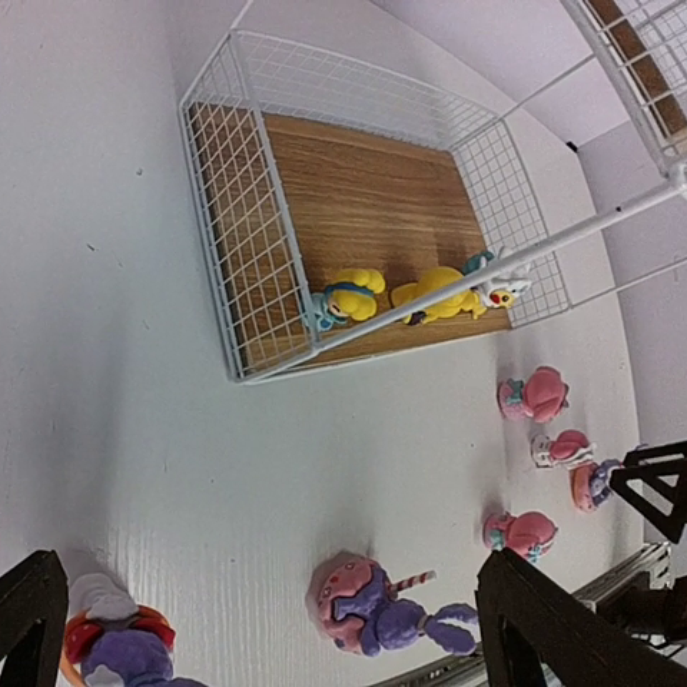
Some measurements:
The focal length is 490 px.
Question: Which way should the gripper drift, left or right, to bump into the pink-and-white round-headed figurine at (537, 400)?
Answer: right

Question: Claim one: the small yellow toy at (349, 296) sits left of the pink-and-white round-headed figurine at (537, 400). Claim two: the small yellow toy at (349, 296) sits right of the pink-and-white round-headed figurine at (537, 400). Which claim is true, the first claim or the second claim?
Answer: the first claim

Question: After a quarter turn clockwise of the image, which of the pink-and-white round-headed figurine at (537, 400) or the small yellow toy at (349, 296) lies closer to the left edge?
Answer: the pink-and-white round-headed figurine

